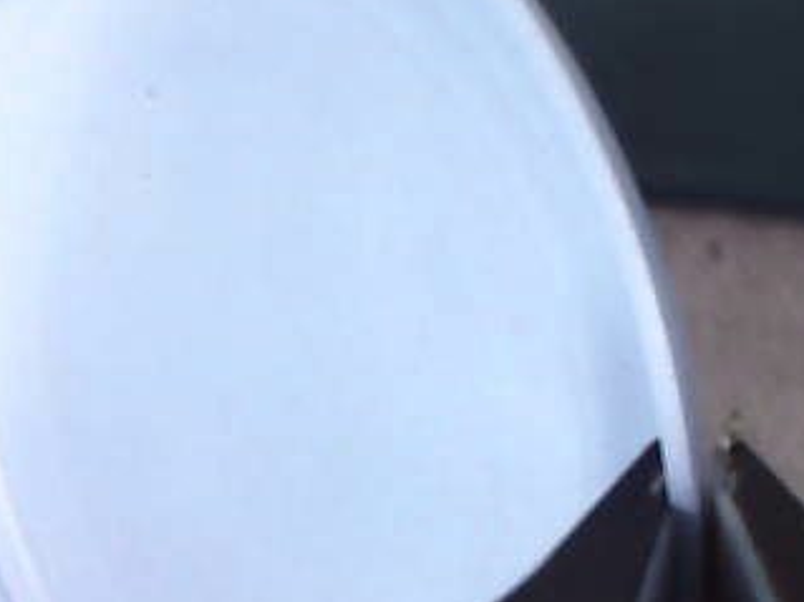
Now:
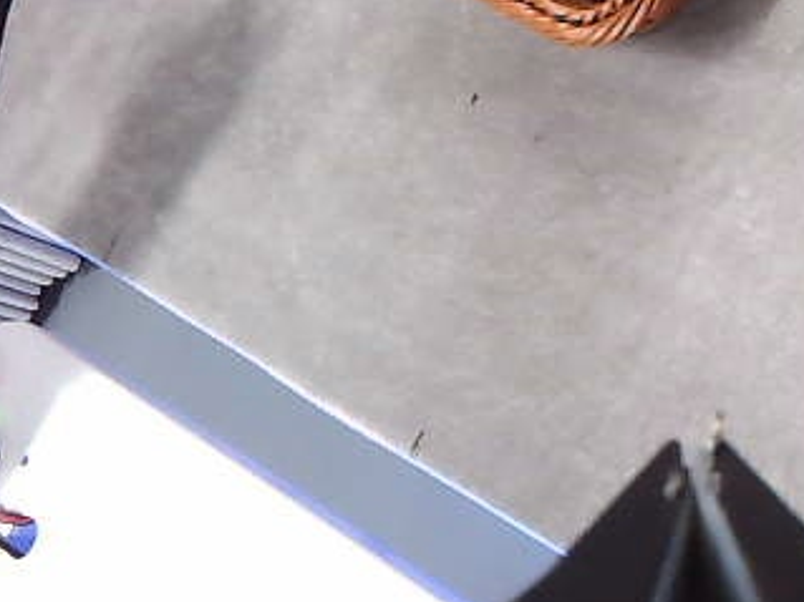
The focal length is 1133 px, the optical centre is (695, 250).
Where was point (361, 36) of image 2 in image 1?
out of view
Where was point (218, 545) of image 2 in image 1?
out of view
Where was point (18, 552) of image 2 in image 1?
out of view
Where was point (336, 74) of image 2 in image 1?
out of view
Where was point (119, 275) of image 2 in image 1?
out of view
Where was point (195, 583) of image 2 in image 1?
out of view
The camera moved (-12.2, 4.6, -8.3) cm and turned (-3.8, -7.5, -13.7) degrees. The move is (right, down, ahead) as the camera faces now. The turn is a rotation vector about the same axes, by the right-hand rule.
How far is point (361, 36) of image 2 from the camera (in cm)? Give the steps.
In image 1: out of view, so can't triangulate
Depth by eye ≈ 55.9 cm
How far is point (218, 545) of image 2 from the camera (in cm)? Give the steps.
In image 1: out of view, so can't triangulate
Depth by eye ≈ 50.3 cm
